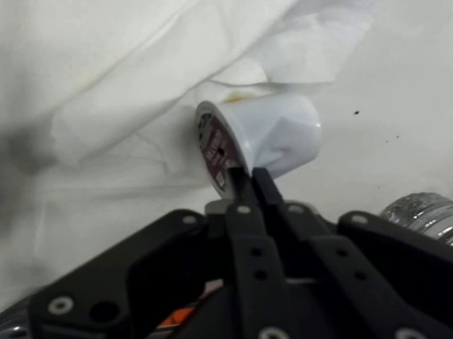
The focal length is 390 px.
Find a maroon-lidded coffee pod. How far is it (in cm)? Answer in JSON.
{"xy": [281, 132], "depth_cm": 16.5}
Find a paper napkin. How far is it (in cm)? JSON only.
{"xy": [173, 73], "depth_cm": 14.4}
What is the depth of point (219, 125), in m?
0.174
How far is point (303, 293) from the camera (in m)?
0.092
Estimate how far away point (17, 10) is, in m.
0.150
